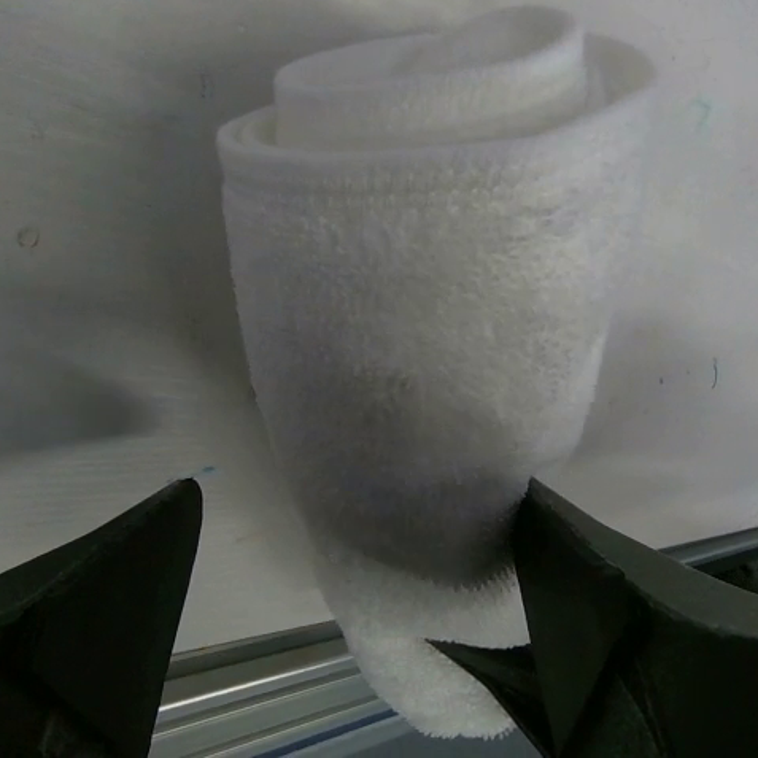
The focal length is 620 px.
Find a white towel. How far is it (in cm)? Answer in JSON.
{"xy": [434, 189], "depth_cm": 8.8}
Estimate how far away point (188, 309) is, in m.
0.147
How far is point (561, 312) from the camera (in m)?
0.103
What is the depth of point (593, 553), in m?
0.094
